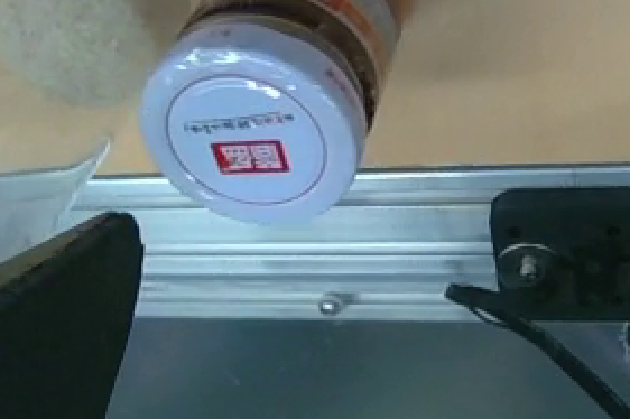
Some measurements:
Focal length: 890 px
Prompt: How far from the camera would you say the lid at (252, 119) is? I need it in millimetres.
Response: 231 millimetres

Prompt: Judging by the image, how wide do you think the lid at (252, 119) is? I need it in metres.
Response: 0.060 metres

